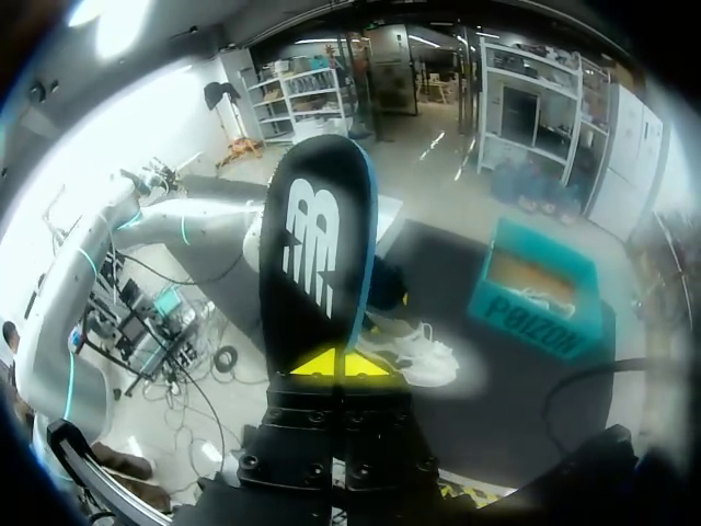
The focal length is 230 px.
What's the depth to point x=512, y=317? 0.46m.
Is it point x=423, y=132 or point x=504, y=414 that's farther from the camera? Point x=423, y=132, it's more distant.
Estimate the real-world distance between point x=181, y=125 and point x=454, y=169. They're about 4.64m apart.
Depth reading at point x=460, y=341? Maybe 0.53m.
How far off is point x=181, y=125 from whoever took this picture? 2.89m or so.
